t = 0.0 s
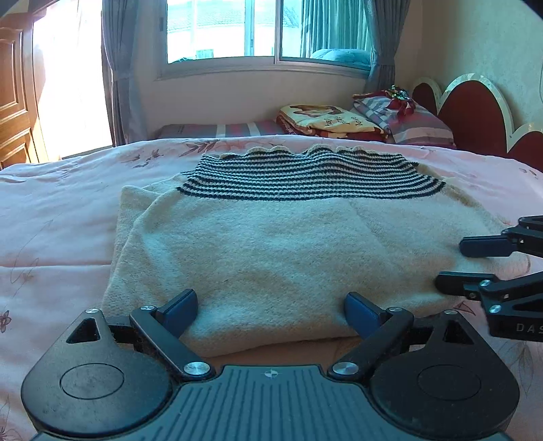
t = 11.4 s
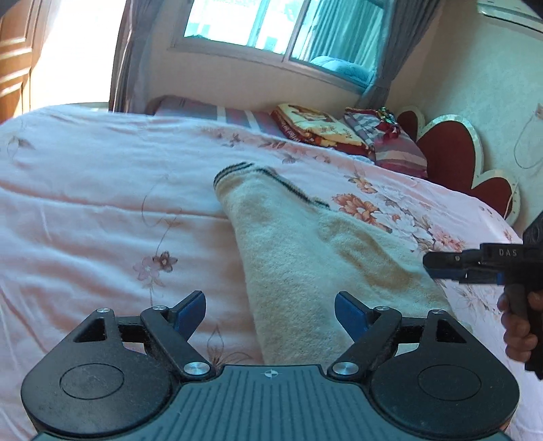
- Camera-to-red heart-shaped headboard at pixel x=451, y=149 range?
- 59.1 inches
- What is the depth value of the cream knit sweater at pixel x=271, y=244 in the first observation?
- 7.1 inches
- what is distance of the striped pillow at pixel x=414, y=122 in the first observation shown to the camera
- 46.6 inches
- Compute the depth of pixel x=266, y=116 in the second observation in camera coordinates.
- 69.5 inches
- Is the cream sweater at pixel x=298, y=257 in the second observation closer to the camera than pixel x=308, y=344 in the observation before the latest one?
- no
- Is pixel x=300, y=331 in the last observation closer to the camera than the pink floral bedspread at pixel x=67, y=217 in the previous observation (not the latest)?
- yes
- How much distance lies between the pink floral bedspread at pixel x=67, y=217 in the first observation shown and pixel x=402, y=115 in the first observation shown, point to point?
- 61.3 inches
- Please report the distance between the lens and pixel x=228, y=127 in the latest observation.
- 19.0 inches
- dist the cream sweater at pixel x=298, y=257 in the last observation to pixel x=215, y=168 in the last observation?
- 9.0 inches
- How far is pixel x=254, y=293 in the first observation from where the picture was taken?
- 5.8 inches
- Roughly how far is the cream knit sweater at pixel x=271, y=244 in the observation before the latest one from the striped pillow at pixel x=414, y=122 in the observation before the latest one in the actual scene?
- 57.1 inches
